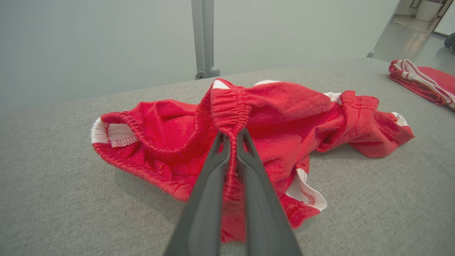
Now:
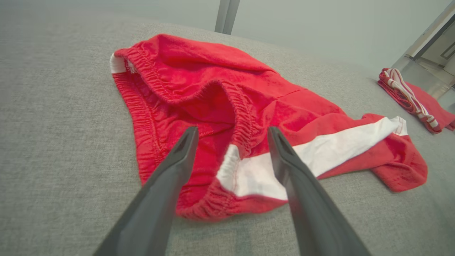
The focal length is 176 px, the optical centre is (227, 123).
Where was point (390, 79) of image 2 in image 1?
[404, 72]
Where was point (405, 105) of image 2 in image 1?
[430, 97]
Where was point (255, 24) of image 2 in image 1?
[235, 48]
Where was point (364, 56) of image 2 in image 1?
[349, 41]
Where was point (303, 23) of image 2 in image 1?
[282, 31]
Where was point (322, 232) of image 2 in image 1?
on the gripper
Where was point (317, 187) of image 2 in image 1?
on the gripper
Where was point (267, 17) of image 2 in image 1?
[246, 38]
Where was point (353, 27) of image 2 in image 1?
[332, 18]
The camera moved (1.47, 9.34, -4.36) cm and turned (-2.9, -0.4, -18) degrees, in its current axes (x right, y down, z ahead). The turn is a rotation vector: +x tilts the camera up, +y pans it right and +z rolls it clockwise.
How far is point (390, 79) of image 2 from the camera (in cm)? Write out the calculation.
Same point in image 1: (404, 72)
Lens distortion: too large to triangulate
Estimated depth ≈ 37.5 cm
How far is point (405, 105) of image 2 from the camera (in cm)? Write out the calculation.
Same point in image 1: (430, 97)
Lens distortion: too large to triangulate
Estimated depth ≈ 35.0 cm
